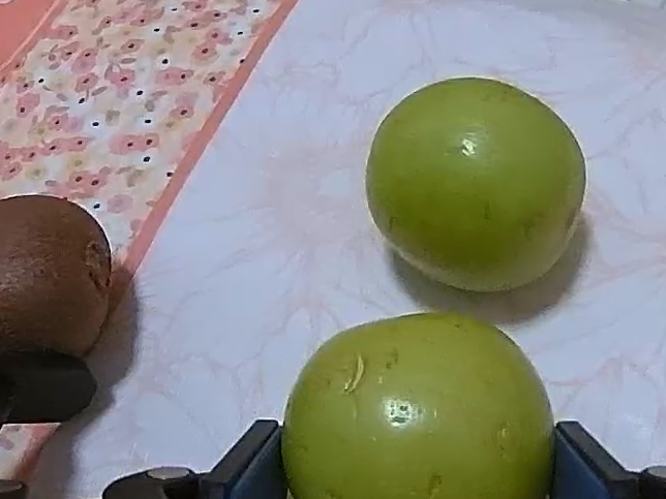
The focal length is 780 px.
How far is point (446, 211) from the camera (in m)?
0.177
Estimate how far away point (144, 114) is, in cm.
25.9
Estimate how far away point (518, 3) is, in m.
0.275
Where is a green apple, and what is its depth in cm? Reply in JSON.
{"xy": [415, 446], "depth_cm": 11.9}
